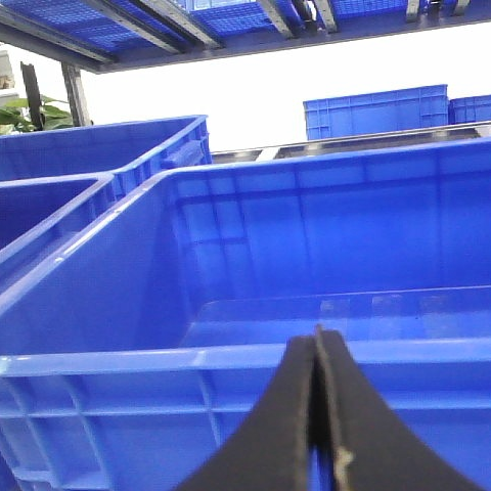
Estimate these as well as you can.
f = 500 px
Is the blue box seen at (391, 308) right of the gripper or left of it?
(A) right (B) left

(A)

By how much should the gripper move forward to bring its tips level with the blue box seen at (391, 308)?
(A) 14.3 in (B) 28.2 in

(A)

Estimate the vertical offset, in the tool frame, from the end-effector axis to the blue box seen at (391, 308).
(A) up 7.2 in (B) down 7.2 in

(B)

